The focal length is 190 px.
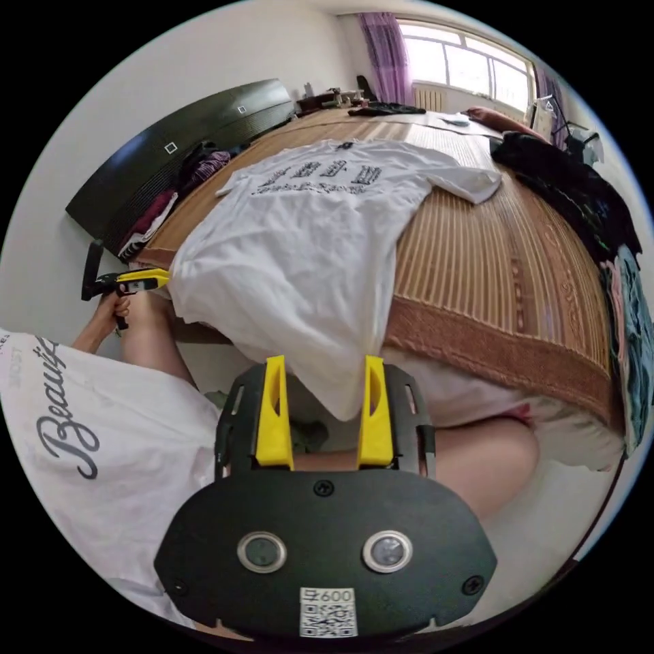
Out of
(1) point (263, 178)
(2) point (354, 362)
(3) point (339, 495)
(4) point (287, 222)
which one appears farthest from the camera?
(1) point (263, 178)

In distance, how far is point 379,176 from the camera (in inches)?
12.03

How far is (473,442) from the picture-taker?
0.145m

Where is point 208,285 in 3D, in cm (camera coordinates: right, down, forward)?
(-20.1, -8.5, 28.1)

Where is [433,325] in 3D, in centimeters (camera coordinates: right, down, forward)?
(10.9, -1.1, 17.9)

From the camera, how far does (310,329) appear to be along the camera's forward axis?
0.215 m

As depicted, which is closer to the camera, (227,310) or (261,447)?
(261,447)

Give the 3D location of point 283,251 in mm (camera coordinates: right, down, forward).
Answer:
(-64, -124, 264)

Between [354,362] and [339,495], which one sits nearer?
[339,495]

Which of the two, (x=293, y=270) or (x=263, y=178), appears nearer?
(x=293, y=270)

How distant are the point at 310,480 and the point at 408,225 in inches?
11.99

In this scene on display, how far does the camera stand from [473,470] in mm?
127

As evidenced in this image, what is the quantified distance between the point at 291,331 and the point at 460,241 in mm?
260

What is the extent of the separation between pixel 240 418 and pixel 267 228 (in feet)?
1.060

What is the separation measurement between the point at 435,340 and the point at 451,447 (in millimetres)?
120

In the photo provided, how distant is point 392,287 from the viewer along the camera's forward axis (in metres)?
0.197

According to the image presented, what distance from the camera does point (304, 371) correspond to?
22.5 cm

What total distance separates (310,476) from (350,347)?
0.504ft

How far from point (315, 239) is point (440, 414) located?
279mm

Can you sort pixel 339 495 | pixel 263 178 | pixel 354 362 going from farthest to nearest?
pixel 263 178 → pixel 354 362 → pixel 339 495

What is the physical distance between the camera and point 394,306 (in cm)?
19.8

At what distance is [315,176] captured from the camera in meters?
0.349

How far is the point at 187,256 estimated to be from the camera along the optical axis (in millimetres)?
340
